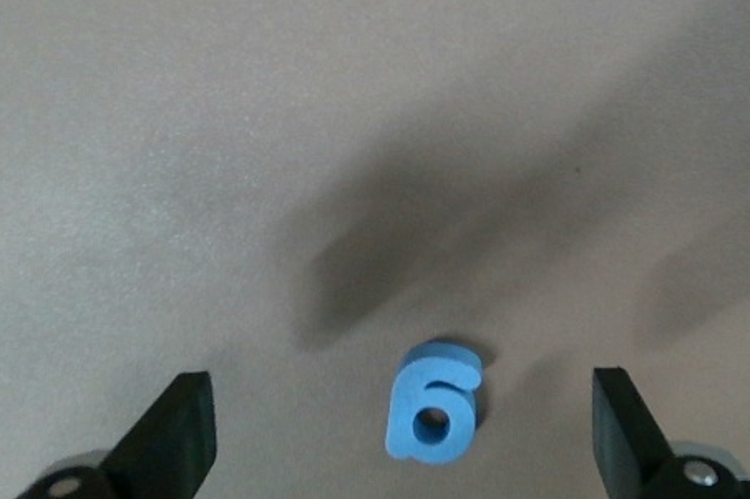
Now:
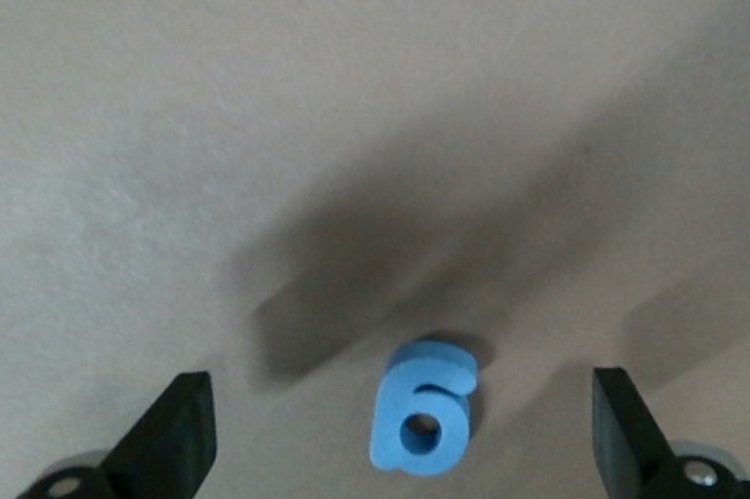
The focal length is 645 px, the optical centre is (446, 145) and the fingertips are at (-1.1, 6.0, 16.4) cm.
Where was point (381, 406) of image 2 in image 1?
[395, 401]
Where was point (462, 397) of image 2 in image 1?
[468, 392]
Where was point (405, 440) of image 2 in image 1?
[417, 431]
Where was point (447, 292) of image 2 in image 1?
[458, 289]
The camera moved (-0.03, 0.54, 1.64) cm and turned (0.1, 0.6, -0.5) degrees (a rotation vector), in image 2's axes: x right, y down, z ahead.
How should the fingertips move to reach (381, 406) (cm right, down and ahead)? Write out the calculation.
In image 1: (395, 401)
Lens distortion: small
Corrected for the turn = (395, 401) rotated by (-0.1, -0.6, 0.5) degrees = (386, 402)
Shift in x = 386 - 381 = 5 px, too small to triangulate
Depth by eye ~ 15.4 cm
Right of the camera = (x - centre x) * depth / focal length = (381 - 446) * 15.4 / 645 = -1.6 cm
Down from the camera = (y - centre y) * depth / focal length = (406 - 145) * 15.4 / 645 = 6.2 cm
Offset = (right, down, depth) - fingertips = (-1.6, 6.2, 15.4) - (-1.1, 6.0, 16.4) = (-0.5, 0.2, -1.0) cm
Between the fingers? yes
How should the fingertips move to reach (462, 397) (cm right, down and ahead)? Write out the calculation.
In image 1: (468, 392)
Lens distortion: small
Corrected for the turn = (468, 392) rotated by (-0.1, -0.6, 0.5) degrees = (459, 393)
Shift in y = 393 - 397 = -4 px, too small to triangulate
Depth by eye ~ 15.6 cm
Right of the camera = (x - centre x) * depth / focal length = (462 - 446) * 15.6 / 645 = 0.4 cm
Down from the camera = (y - centre y) * depth / focal length = (397 - 145) * 15.6 / 645 = 6.1 cm
Offset = (right, down, depth) - fingertips = (0.4, 6.1, 15.6) - (-1.1, 6.0, 16.4) = (1.5, 0.1, -0.8) cm
Between the fingers? yes
